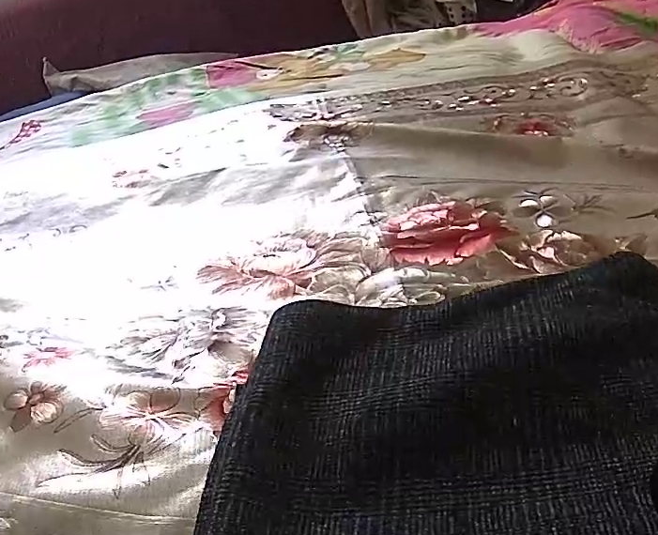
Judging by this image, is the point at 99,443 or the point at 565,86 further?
the point at 565,86

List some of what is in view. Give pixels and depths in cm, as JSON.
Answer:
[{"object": "dark plaid pants", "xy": [468, 472], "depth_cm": 22.6}, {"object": "maroon sofa", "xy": [102, 12], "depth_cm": 206.5}, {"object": "floral bedspread", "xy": [102, 284], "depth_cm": 49.3}]

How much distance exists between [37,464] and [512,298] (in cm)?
23.4

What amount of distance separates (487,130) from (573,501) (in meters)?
0.565

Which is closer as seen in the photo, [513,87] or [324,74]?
[513,87]

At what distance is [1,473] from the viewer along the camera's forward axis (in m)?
0.302

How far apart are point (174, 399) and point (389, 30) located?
6.866ft

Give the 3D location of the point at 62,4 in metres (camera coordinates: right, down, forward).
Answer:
(-0.823, -0.886, 2.038)

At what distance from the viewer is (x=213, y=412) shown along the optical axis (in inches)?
12.87

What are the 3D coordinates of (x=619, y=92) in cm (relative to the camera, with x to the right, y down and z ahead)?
(35.1, -22.6, 78.8)

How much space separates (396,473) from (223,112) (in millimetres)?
738

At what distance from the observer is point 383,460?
232 mm

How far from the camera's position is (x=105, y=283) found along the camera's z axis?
0.493 m

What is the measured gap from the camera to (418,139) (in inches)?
26.91

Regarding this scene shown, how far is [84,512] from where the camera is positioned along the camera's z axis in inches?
10.71

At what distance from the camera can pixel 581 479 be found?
0.213m

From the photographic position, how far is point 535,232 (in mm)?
482

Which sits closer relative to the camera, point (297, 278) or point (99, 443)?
point (99, 443)
